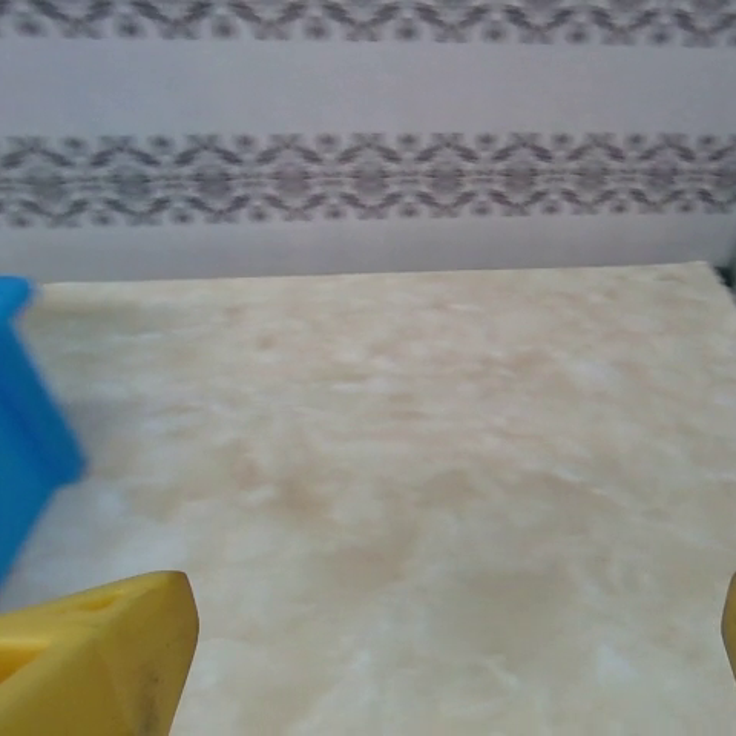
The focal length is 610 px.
how far r the fingers from the blue bin at [22, 448]
Use meters. Return JSON.

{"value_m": 0.297}

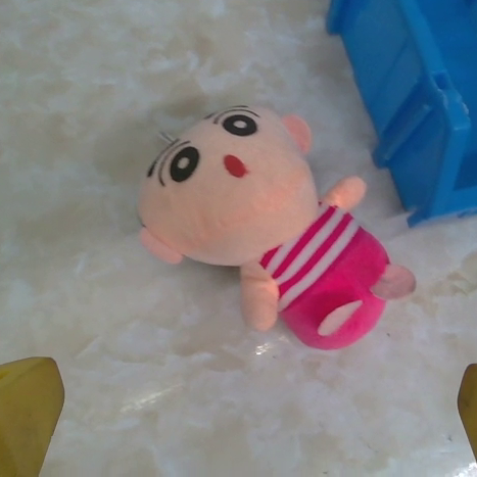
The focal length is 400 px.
how far r the fingers from the blue bin at [474, 74]
Use meters. Return JSON.

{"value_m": 0.380}

